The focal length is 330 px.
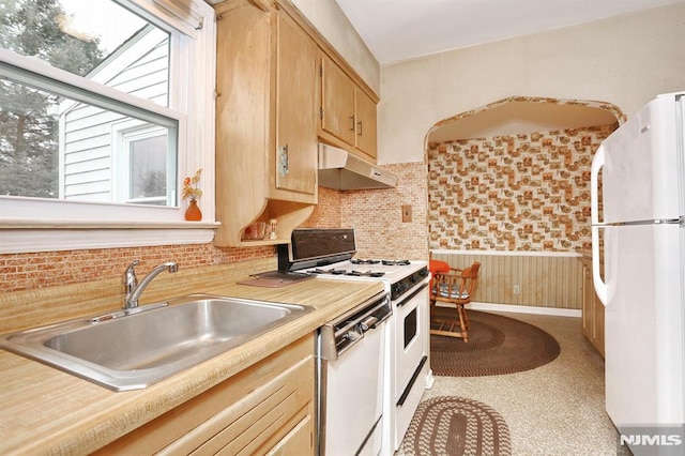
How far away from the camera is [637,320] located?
4.76ft

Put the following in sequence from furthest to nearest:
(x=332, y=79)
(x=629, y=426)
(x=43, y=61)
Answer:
1. (x=332, y=79)
2. (x=629, y=426)
3. (x=43, y=61)

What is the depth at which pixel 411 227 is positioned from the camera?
285cm

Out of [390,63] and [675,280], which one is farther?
[390,63]

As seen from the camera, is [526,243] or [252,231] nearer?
[252,231]

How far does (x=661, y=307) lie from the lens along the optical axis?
126 centimetres

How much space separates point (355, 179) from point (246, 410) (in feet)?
6.51

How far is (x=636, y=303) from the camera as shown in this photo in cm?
146

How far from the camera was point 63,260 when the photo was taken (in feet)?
3.62

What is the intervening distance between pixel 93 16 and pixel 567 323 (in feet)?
16.5

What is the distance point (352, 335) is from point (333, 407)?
25cm

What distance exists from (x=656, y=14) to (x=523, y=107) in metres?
1.45

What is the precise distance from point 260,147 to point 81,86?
0.68m

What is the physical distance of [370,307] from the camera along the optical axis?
146cm

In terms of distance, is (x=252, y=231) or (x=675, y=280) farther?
(x=252, y=231)

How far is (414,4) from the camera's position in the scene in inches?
87.4

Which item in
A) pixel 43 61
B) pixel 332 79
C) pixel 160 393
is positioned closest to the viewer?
pixel 160 393

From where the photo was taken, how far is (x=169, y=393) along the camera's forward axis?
0.60m

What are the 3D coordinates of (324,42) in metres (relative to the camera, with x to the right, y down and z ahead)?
(-0.11, -1.18, 2.10)

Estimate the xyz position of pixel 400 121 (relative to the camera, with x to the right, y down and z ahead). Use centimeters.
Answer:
(52, -96, 296)

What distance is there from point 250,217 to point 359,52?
176cm

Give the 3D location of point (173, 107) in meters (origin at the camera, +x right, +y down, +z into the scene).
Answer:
(-0.79, -0.57, 1.55)

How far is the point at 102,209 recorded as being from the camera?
4.09 feet
